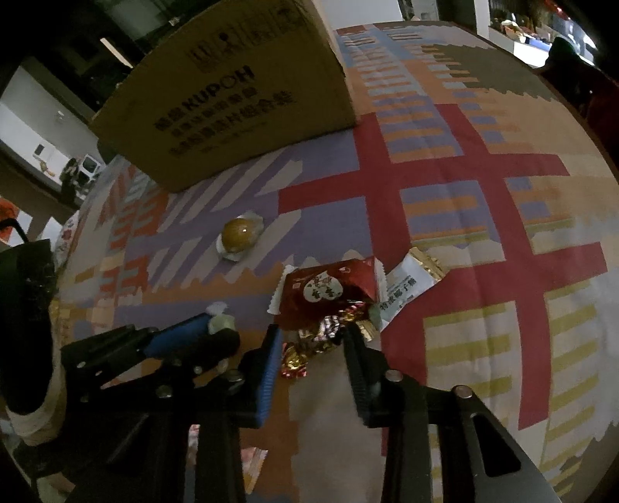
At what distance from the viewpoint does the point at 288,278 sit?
13.8cm

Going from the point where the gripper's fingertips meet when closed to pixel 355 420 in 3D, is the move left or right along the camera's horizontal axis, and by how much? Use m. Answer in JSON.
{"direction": "right", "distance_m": 0.023}

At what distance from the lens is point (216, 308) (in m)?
0.17

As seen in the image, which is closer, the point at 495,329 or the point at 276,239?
the point at 495,329

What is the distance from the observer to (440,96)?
168mm

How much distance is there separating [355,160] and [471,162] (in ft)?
0.30

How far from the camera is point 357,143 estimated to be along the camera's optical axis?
0.586 feet

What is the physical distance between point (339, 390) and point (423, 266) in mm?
84

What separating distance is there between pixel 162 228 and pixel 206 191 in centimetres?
7.4

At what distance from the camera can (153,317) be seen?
19.7 cm

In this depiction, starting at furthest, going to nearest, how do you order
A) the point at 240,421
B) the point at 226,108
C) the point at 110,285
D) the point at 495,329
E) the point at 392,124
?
the point at 110,285 → the point at 392,124 → the point at 226,108 → the point at 495,329 → the point at 240,421

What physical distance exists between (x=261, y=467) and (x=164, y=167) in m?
0.29

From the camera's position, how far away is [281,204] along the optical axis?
182 millimetres

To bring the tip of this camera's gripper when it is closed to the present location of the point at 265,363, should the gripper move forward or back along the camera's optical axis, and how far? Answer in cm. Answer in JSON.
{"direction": "back", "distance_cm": 4.4}

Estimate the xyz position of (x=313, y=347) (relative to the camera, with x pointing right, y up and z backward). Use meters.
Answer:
(0.000, -0.043, -0.121)

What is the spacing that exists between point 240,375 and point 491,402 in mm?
131

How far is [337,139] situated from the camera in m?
0.19

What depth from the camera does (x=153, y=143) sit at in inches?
6.64

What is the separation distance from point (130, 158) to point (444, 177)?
0.29 metres

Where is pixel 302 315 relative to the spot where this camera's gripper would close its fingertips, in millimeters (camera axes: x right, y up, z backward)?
(-7, 10, 0)

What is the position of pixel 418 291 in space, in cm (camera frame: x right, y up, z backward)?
(5.6, -1.3, -11.8)

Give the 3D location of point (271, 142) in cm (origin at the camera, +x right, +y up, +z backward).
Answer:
(-3.9, 11.4, -19.7)

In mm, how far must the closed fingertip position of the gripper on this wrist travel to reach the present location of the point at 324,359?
19

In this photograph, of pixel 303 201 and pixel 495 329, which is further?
pixel 303 201

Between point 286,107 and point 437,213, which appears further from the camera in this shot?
point 286,107

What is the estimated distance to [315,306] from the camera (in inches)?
4.94

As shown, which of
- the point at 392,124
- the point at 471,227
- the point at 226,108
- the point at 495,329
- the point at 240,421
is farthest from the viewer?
the point at 392,124
